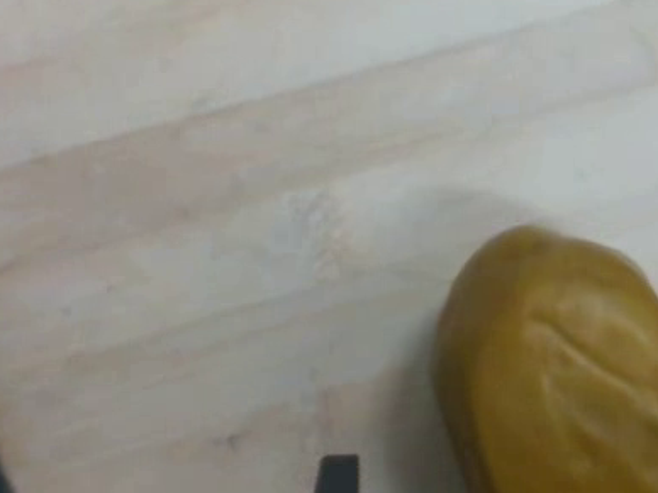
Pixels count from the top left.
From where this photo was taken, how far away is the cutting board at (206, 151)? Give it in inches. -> 9.6 inches
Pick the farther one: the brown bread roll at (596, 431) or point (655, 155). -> point (655, 155)
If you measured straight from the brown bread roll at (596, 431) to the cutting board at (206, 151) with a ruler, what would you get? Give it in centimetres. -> 11.2 centimetres
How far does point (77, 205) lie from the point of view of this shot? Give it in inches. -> 9.5 inches
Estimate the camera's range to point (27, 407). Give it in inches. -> 9.1 inches
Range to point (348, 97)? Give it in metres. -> 0.245 metres
